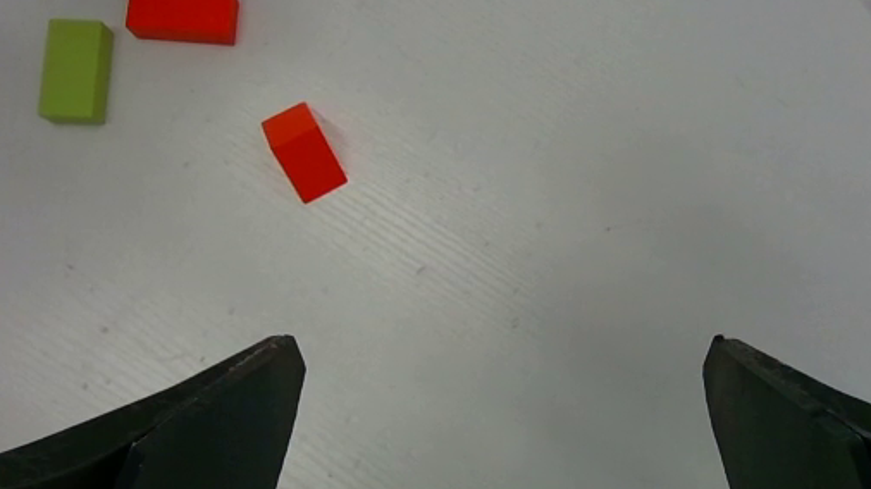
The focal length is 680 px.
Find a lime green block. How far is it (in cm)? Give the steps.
Location: (78, 43)
Opposite edges: (70, 121), (82, 22)
Span in the image = sqrt((82 - 70)^2 + (121 - 22)^2) = 100 px
Physical span: about 5.0 cm
Distance = focal length * physical span / span in the image = 680 * 5.0 / 100 = 34.0 cm
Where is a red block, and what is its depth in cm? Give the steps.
Location: (169, 11)
Opposite edges: (129, 9), (237, 16)
Span in the image = sqrt((237 - 129)^2 + (16 - 9)^2) = 108 px
Physical span: about 5.3 cm
Distance = focal length * physical span / span in the image = 680 * 5.3 / 108 = 33.4 cm
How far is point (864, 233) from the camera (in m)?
0.357
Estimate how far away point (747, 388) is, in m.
0.121
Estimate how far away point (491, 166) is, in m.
0.347
